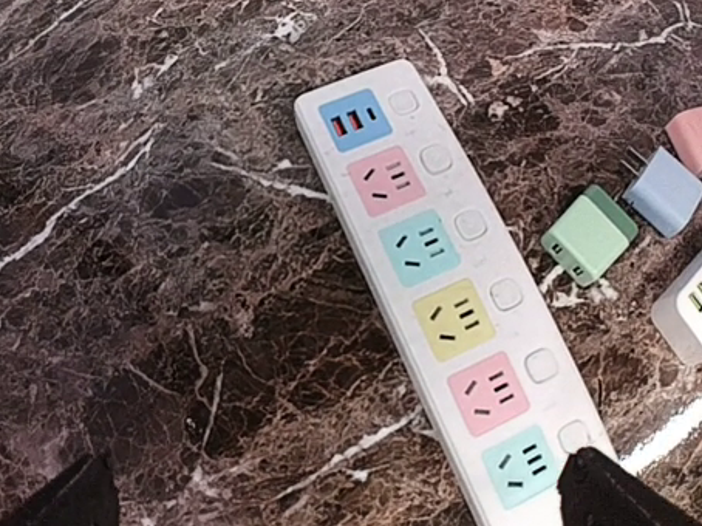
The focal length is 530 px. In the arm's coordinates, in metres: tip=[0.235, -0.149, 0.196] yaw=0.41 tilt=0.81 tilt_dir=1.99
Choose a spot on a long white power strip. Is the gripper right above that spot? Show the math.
Long white power strip: at (449, 285)
Spot straight below the gripper: (351, 445)
Offset right in the image ≈ 0.053 m
Offset up in the image ≈ 0.081 m
Image right, in the arm's axes = (cos(yaw), sin(yaw)) = (cos(0.41), sin(0.41)) = (0.917, 0.399)
Image up, in the arm's axes = (-sin(yaw), cos(yaw)) = (-0.399, 0.917)
Move = offset right * image right + offset up * image up = 0.053 * (0.917, 0.399) + 0.081 * (-0.399, 0.917) = (0.016, 0.095) m
Target = tip + move = (0.235, -0.149) + (0.016, 0.095) = (0.251, -0.054) m
Length of the move = sqrt(0.016^2 + 0.095^2) = 0.096 m
Lined up (within 0.02 m)? 0.096 >= 0.02, so no
